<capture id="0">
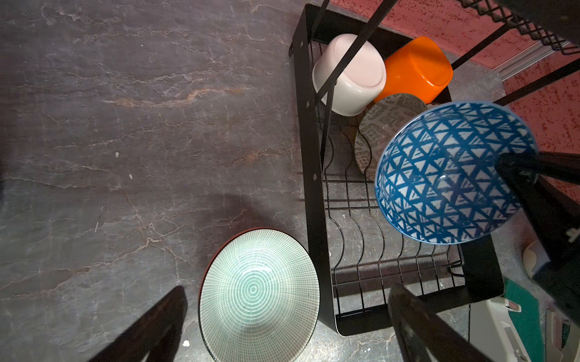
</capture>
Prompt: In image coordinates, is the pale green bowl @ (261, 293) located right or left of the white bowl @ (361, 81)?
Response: Left.

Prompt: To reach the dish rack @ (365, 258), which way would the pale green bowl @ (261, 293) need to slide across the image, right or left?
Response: Right.

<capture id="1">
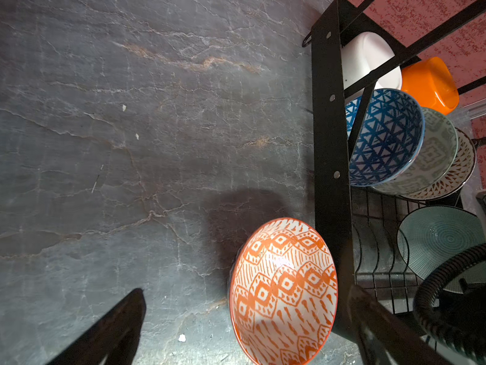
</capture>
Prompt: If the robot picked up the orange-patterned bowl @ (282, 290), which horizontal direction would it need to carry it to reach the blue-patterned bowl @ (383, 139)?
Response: Right.

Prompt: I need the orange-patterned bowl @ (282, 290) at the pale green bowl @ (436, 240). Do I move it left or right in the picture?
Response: Right.

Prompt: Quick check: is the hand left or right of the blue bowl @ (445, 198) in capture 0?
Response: Left.

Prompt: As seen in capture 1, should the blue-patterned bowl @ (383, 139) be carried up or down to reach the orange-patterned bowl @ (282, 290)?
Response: Down.

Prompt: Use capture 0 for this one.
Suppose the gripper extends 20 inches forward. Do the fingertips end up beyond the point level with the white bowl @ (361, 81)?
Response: Yes.

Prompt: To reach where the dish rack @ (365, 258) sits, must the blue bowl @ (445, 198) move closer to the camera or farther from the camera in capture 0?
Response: Farther.

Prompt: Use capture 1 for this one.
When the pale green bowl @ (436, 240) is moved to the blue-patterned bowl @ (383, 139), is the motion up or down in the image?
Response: Up.

